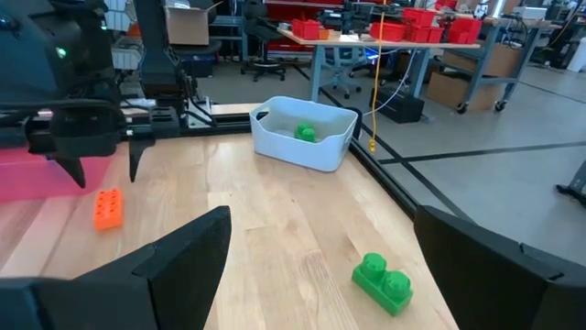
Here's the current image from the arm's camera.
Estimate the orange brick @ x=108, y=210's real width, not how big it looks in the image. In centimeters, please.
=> 3.6 cm
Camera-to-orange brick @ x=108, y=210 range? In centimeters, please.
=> 40.3 cm
